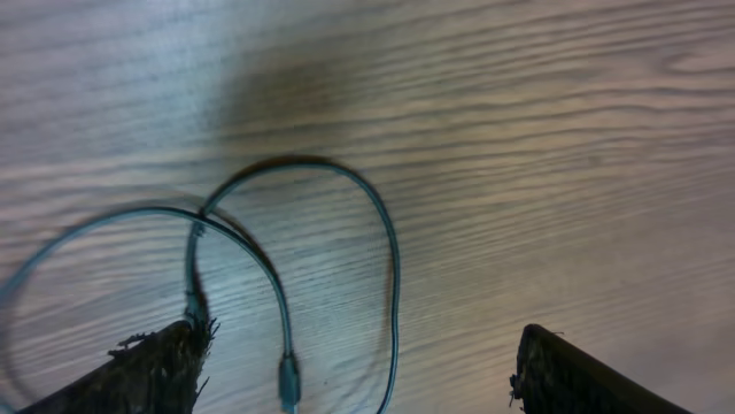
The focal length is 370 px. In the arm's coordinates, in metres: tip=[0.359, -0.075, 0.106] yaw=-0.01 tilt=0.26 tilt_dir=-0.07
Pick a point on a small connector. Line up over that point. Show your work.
Small connector: pixel (289, 381)
Where the gripper would land: (309, 181)
Offset right in the picture ~ -0.022 m
Offset up in the picture ~ -0.137 m
Picture right, in the arm's axes = (cos(yaw), sin(yaw)) = (cos(-0.01), sin(-0.01)) = (1.000, -0.010)
Picture up, in the arm's axes = (-sin(yaw), cos(yaw)) = (0.010, 1.000)
Move = offset right * picture right + offset up * picture up = -0.022 * (1.000, -0.010) + (-0.137) * (0.010, 1.000) = (-0.023, -0.137) m
Target = tip + move = (0.359, -0.075) + (-0.023, -0.137) = (0.336, -0.212) m
Distance to move = sqrt((-0.023)**2 + (-0.137)**2) = 0.139 m
Already lined up (within 0.02 m)? 0.139 >= 0.02, so no
